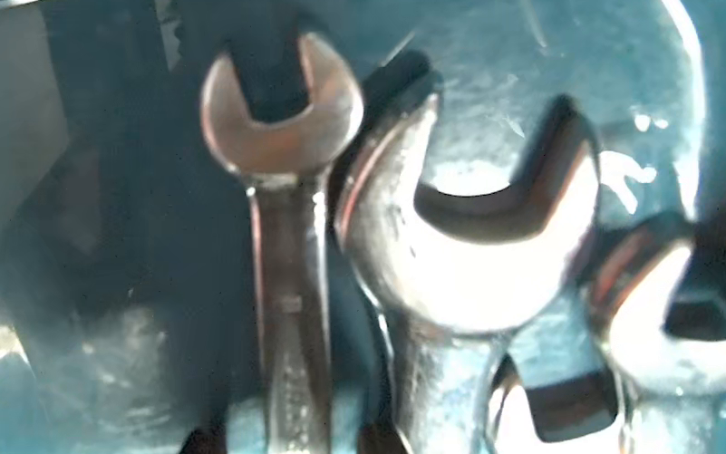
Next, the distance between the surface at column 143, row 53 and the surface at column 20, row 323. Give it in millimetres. Approximately 43 millimetres
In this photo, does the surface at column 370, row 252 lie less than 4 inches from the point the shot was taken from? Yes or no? Yes
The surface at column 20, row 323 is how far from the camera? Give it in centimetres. Approximately 8.5 centimetres
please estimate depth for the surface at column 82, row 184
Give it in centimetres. Approximately 7.4 centimetres
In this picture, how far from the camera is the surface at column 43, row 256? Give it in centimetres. Approximately 7.9 centimetres
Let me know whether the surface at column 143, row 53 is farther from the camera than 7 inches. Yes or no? No
